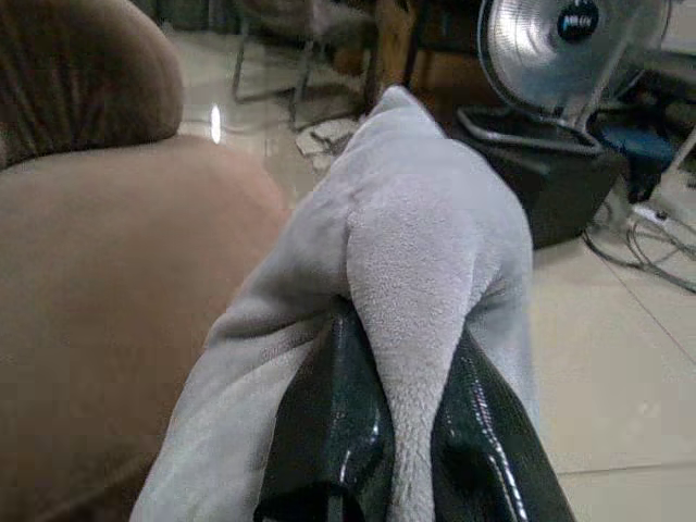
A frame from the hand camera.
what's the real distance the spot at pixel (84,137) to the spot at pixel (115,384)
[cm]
Roughly 52.8 cm.
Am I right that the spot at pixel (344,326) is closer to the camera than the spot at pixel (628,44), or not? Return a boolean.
True
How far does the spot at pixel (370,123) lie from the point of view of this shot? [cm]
I'd estimate 17.6 cm.
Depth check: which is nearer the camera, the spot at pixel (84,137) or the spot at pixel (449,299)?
The spot at pixel (449,299), it seems.
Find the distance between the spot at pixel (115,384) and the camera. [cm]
Somewhere near 41.6 cm.
